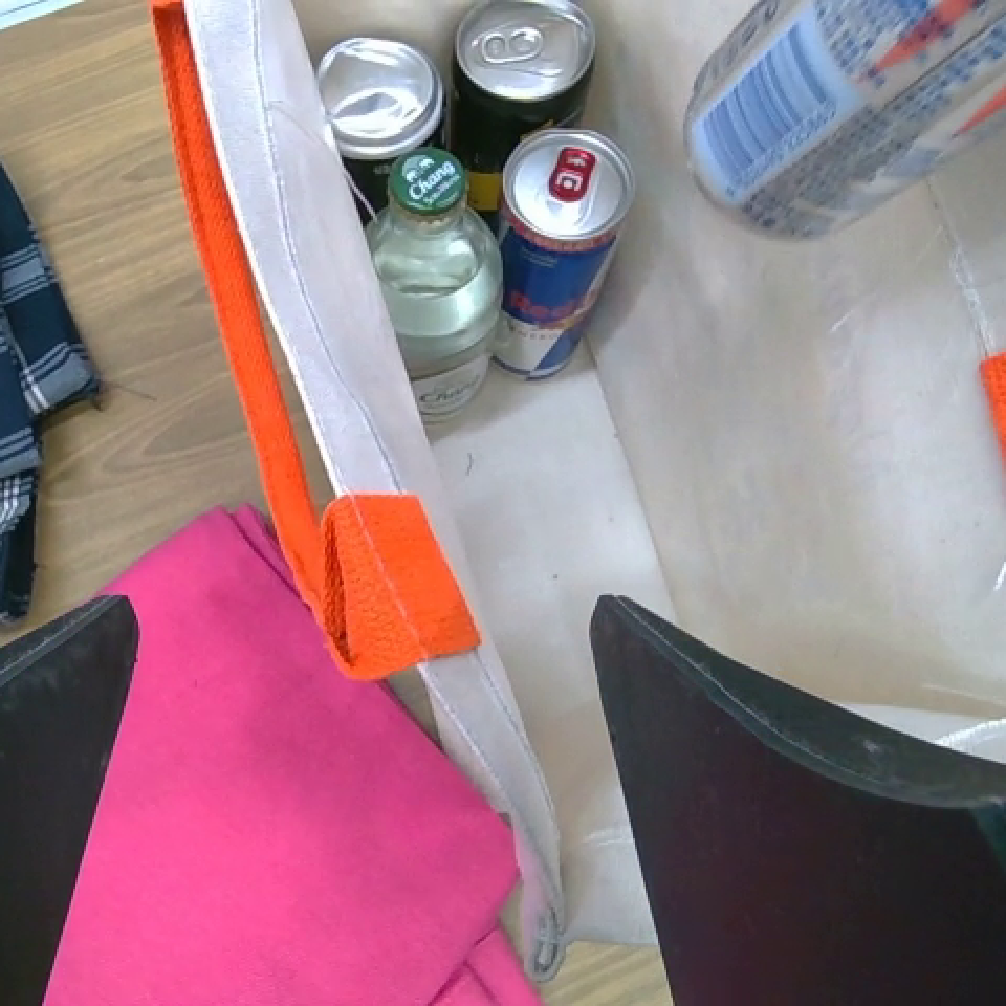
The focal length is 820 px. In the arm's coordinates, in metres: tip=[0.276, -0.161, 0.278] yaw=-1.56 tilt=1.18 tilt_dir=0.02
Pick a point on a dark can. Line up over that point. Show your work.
Dark can: pixel (522, 68)
Spot straight below the gripper: (366, 632)
Error right in the picture: about 0.055 m
Error up in the picture: about 0.234 m
Picture right, in the arm's axes = (cos(yaw), sin(yaw)) = (cos(-1.56), sin(-1.56)) = (0.011, -1.000)
Picture up, in the arm's axes = (-sin(yaw), cos(yaw)) = (1.000, 0.011)
Move = error right * picture right + error up * picture up = 0.055 * (0.011, -1.000) + 0.234 * (1.000, 0.011) = (0.235, -0.052) m
New position = tip + move = (0.276, -0.161) + (0.235, -0.052) = (0.511, -0.213) m
Distance to move = sqrt(0.235^2 + (-0.052)^2) = 0.241 m
Already lined up (within 0.02 m)? 0.241 >= 0.02, so no
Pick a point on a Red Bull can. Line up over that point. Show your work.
Red Bull can: pixel (569, 187)
Spot straight below the gripper: (366, 632)
Error right in the picture: about 0.072 m
Error up in the picture: about 0.190 m
Picture right, in the arm's axes = (cos(yaw), sin(yaw)) = (cos(-1.56), sin(-1.56)) = (0.011, -1.000)
Picture up, in the arm's axes = (-sin(yaw), cos(yaw)) = (1.000, 0.011)
Move = error right * picture right + error up * picture up = 0.072 * (0.011, -1.000) + 0.190 * (1.000, 0.011) = (0.191, -0.070) m
New position = tip + move = (0.276, -0.161) + (0.191, -0.070) = (0.467, -0.231) m
Distance to move = sqrt(0.191^2 + (-0.070)^2) = 0.203 m
Already lined up (within 0.02 m)? 0.203 >= 0.02, so no
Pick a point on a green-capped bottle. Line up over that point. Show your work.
Green-capped bottle: pixel (434, 252)
Spot straight below the gripper: (366, 632)
Error right in the picture: about 0.019 m
Error up in the picture: about 0.156 m
Picture right, in the arm's axes = (cos(yaw), sin(yaw)) = (cos(-1.56), sin(-1.56)) = (0.011, -1.000)
Picture up, in the arm's axes = (-sin(yaw), cos(yaw)) = (1.000, 0.011)
Move = error right * picture right + error up * picture up = 0.019 * (0.011, -1.000) + 0.156 * (1.000, 0.011) = (0.156, -0.017) m
New position = tip + move = (0.276, -0.161) + (0.156, -0.017) = (0.432, -0.178) m
Distance to move = sqrt(0.156^2 + (-0.017)^2) = 0.157 m
Already lined up (within 0.02 m)? 0.157 >= 0.02, so no
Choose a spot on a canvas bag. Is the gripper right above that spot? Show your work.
Canvas bag: pixel (759, 460)
Spot straight below the gripper: (366, 632)
Error right in the picture: about 0.139 m
Error up in the picture: about 0.084 m
Picture right, in the arm's axes = (cos(yaw), sin(yaw)) = (cos(-1.56), sin(-1.56)) = (0.011, -1.000)
Picture up, in the arm's axes = (-sin(yaw), cos(yaw)) = (1.000, 0.011)
Move = error right * picture right + error up * picture up = 0.139 * (0.011, -1.000) + 0.084 * (1.000, 0.011) = (0.086, -0.138) m
New position = tip + move = (0.276, -0.161) + (0.086, -0.138) = (0.362, -0.299) m
Distance to move = sqrt(0.086^2 + (-0.138)^2) = 0.163 m
Lined up (within 0.02 m)? 0.163 >= 0.02, so no
